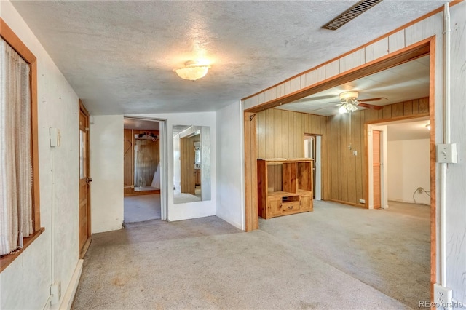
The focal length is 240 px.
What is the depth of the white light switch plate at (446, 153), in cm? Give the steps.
Edge pixels: (436, 153), (457, 153)
Physical size: about 12.6 cm
Size in pixels = 457 - 436 = 21 px
Distance = focal length * physical size / size in pixels = 240 * 12.6 / 21 = 144.0 cm
